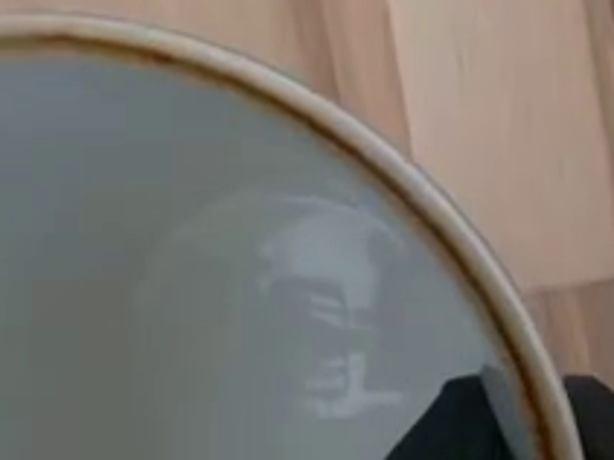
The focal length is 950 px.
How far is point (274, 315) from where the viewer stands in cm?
12.8

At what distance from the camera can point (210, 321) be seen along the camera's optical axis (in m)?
0.13

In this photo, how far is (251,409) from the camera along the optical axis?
0.13 m

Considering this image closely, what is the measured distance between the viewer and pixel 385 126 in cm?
21.1

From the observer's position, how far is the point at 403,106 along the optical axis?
21.1cm

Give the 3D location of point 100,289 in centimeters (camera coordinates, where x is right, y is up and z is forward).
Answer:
(-2.6, -0.8, 12.8)

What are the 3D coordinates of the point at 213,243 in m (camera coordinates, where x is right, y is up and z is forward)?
(-0.012, -0.002, 0.127)

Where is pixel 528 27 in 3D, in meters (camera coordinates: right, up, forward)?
(0.050, 0.045, 0.208)

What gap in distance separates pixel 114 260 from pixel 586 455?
0.221 ft

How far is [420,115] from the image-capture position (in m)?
0.21

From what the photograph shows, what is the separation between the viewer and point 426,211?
0.259ft

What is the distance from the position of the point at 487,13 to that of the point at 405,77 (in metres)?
0.02

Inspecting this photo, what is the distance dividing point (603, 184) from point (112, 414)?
0.12m

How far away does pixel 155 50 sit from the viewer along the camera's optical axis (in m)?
0.09

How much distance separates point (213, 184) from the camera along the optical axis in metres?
0.12
